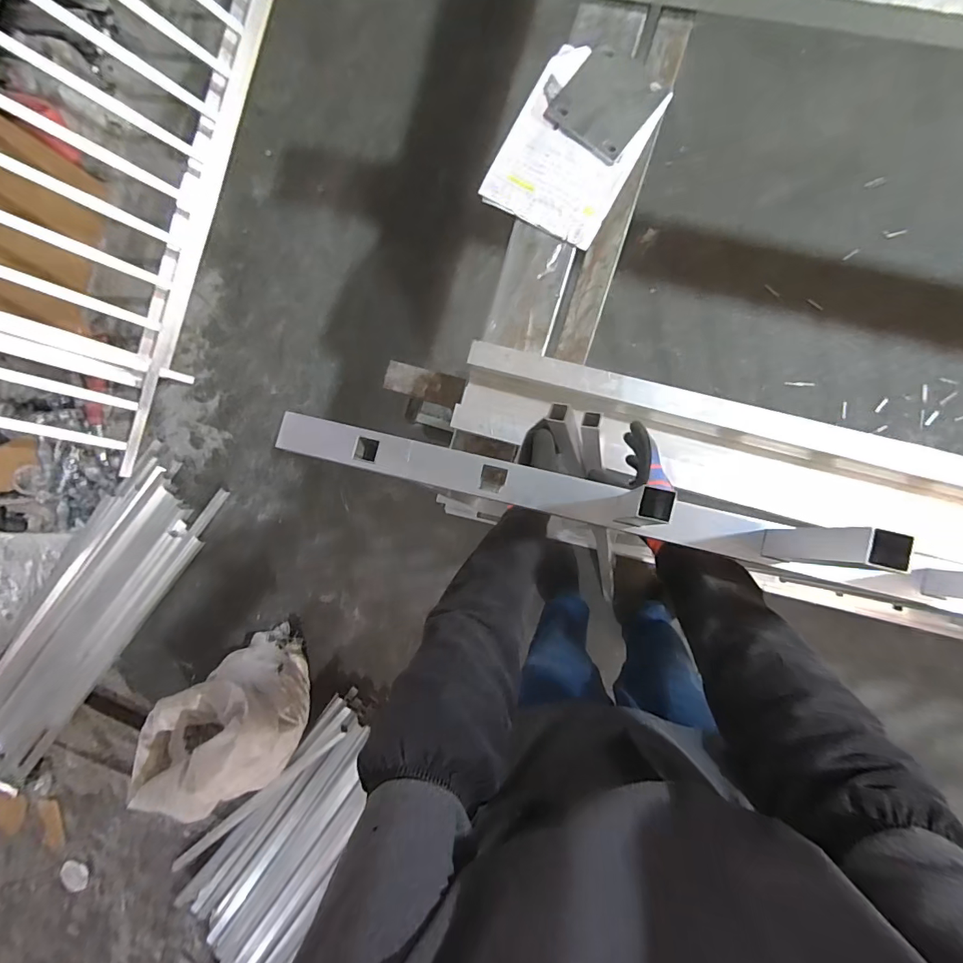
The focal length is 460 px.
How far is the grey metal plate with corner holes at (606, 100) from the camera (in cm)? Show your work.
Edges: (636, 60), (574, 141)
Actual size ~ 17.2 cm
Apparent size = sqrt((636 - 574)**2 + (141 - 60)**2) = 102 px
Distance from the camera = focal length * actual size / apparent size = 460 * 17.2 / 102 = 77.6 cm
